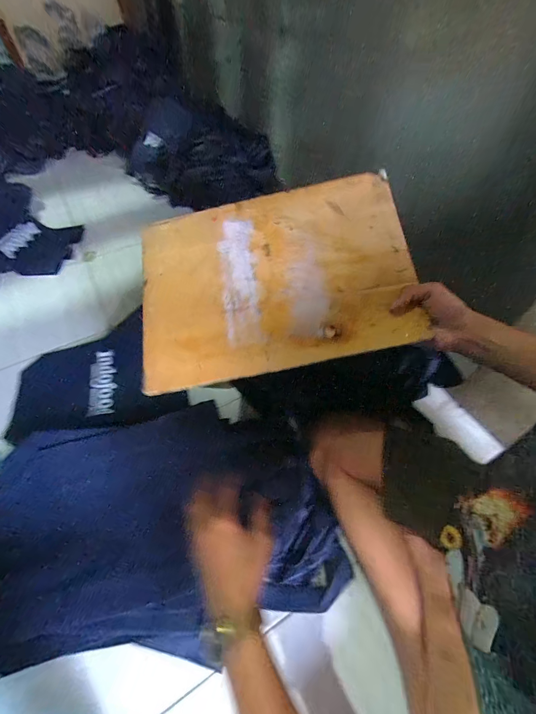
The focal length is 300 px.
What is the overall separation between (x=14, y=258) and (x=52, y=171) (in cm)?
92.2

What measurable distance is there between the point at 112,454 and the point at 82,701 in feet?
1.231

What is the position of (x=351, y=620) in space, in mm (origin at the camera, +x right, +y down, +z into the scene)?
(135, 426, 490)

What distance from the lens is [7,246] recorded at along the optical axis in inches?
42.41

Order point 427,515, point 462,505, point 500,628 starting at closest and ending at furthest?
point 500,628
point 462,505
point 427,515

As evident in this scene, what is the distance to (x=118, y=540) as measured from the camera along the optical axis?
49.3 centimetres

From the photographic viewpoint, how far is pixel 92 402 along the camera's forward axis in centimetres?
73.4

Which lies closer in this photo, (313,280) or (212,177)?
(313,280)

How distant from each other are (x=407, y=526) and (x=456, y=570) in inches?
5.67

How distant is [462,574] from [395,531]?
6.14 inches

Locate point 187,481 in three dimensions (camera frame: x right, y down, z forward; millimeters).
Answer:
(-146, 226, 551)

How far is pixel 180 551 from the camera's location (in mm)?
493

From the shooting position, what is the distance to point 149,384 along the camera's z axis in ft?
1.398

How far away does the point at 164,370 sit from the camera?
43.1 centimetres

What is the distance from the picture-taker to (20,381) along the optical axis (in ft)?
2.542

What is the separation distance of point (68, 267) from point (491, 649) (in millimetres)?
1311

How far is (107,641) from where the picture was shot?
43.0 centimetres

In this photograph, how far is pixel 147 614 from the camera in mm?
443

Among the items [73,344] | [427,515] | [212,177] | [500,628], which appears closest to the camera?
[500,628]

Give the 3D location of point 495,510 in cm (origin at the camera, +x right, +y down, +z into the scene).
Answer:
(24.1, 16.3, 32.1)

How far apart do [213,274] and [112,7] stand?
2532mm

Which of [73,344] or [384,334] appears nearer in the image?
[384,334]

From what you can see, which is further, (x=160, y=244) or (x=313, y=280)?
(x=160, y=244)
